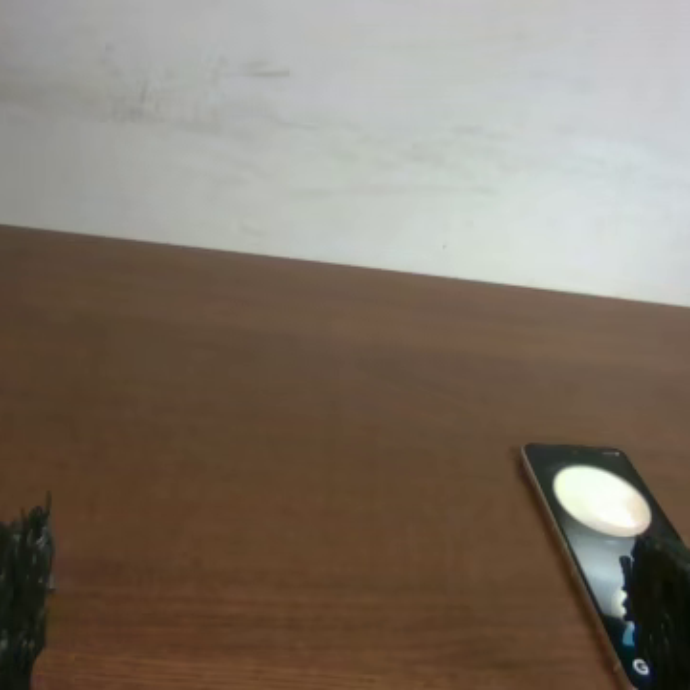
Operator: How far is the fingertip position from the phone?
A. 30.9cm B. 5.0cm C. 16.8cm D. 9.2cm
Robot: A. 30.9cm
